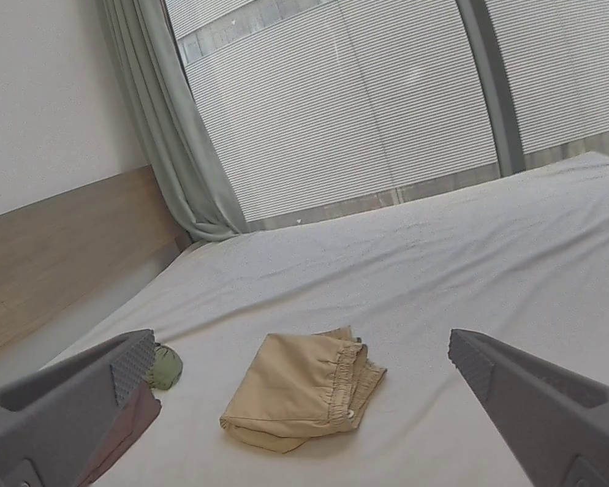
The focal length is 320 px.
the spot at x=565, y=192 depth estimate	840 mm
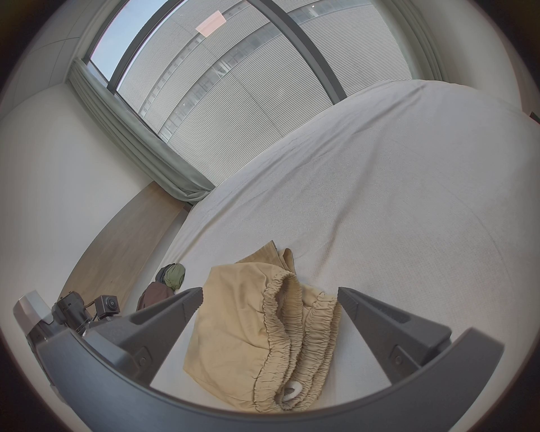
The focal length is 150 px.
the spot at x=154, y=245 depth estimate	919 mm
